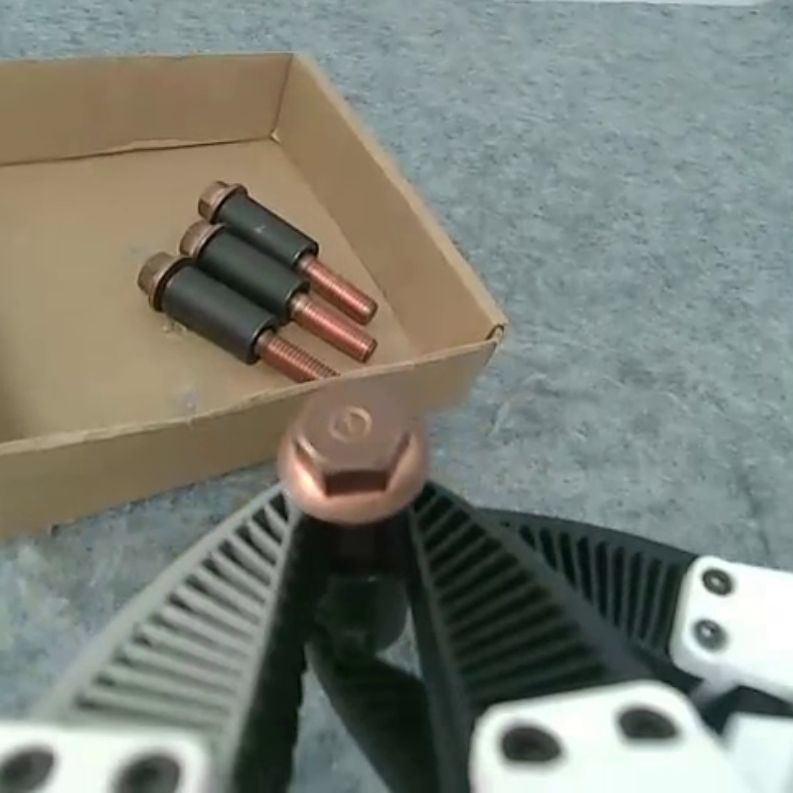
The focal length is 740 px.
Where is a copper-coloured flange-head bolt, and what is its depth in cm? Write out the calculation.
Pixel: (351, 461)
Edge pixels: (307, 512), (399, 404)
Apparent size = √((399 − 307)² + (512 − 404)²) = 142 px
Actual size ≈ 2.2 cm
Depth = focal length × actual size / apparent size = 740 × 2.2 / 142 = 11.5 cm
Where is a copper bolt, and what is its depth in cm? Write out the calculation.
Pixel: (311, 314)
Edge pixels: (291, 303), (373, 353)
Apparent size = √((373 − 291)² + (353 − 303)²) = 96 px
Actual size ≈ 3.5 cm
Depth = focal length × actual size / apparent size = 740 × 3.5 / 96 = 27.0 cm
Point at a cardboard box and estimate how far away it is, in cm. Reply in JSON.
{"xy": [47, 174], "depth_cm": 30.3}
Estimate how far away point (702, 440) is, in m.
0.331
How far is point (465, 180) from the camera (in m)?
0.403
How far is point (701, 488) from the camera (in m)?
0.313
